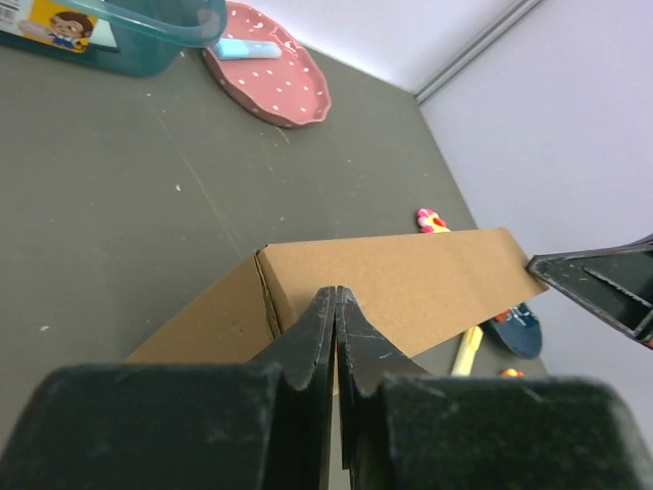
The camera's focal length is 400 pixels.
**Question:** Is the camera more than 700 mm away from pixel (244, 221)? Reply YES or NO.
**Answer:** NO.

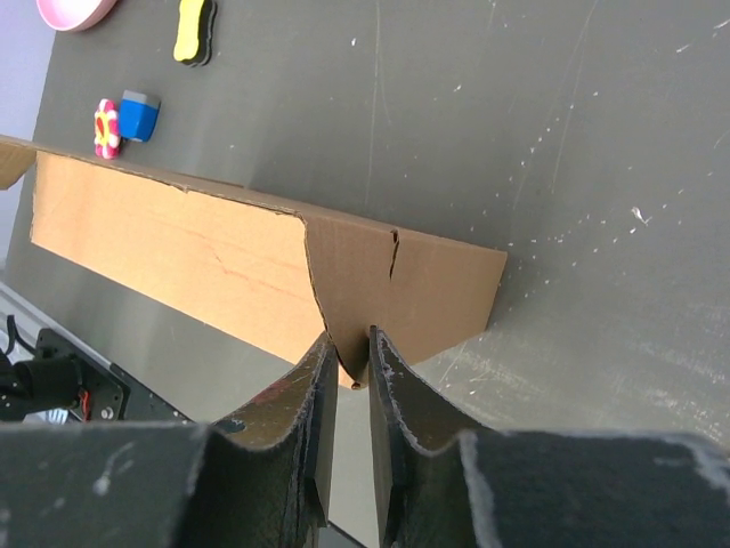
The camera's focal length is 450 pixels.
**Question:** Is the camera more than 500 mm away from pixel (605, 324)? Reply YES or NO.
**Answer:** NO.

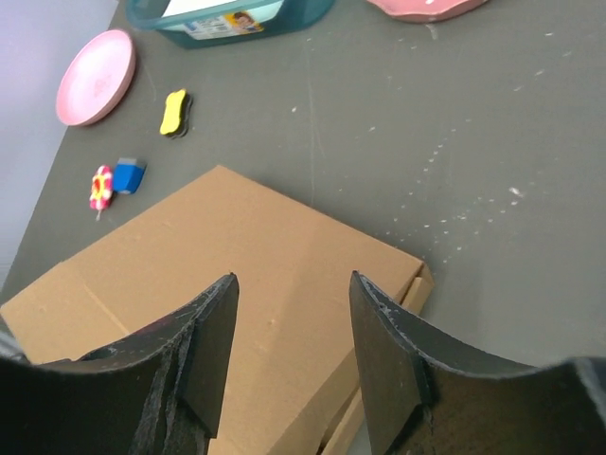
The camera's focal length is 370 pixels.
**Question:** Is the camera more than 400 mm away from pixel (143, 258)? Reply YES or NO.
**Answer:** NO.

